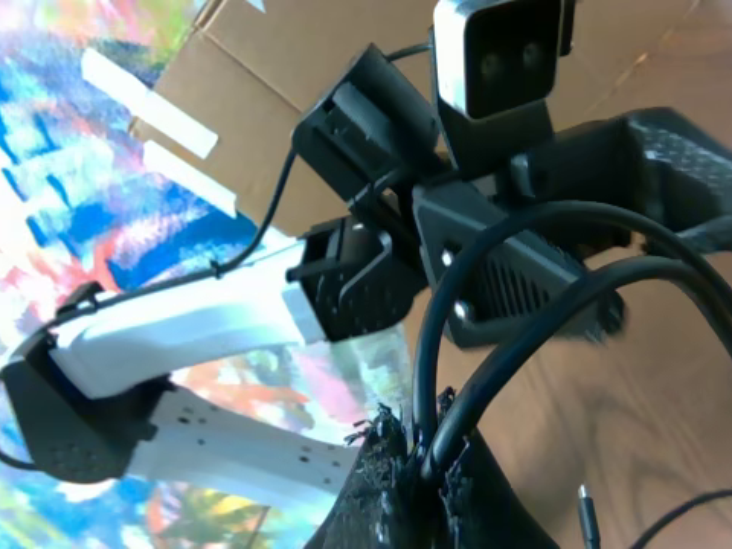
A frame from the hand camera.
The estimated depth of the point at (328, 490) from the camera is 43 cm.
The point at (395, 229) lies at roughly 29 cm from the camera.
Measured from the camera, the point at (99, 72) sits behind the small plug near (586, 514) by 40 cm.
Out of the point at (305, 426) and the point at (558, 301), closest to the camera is the point at (558, 301).
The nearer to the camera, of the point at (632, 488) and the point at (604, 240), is the point at (604, 240).
